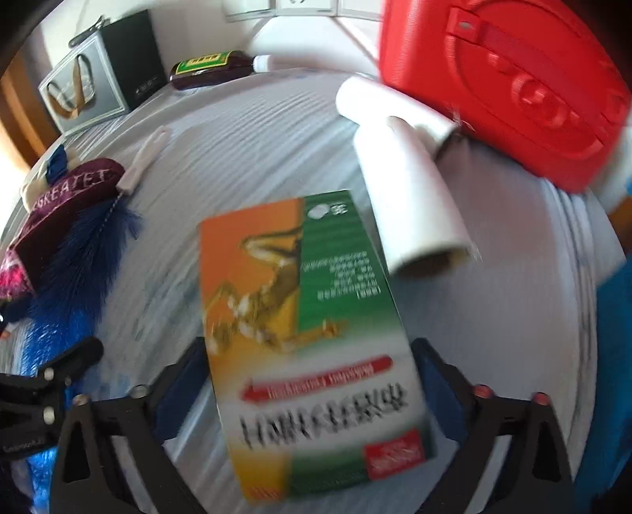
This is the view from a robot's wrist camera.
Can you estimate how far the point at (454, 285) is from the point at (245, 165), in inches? 6.4 in.
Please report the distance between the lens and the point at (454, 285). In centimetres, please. 12.5 cm.
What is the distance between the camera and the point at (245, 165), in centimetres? 16.6 cm.
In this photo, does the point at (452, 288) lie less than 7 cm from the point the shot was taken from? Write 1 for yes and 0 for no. 0
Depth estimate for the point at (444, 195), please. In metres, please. 0.101 m.
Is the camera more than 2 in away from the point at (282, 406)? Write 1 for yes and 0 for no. 1
